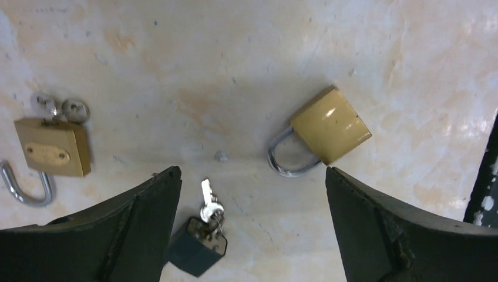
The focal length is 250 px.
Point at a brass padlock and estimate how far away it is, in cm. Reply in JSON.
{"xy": [52, 139], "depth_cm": 14.1}
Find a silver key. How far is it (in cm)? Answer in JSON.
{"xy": [211, 208], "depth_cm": 17.3}
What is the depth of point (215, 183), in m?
0.167
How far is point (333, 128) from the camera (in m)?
0.140
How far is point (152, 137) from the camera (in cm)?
15.4
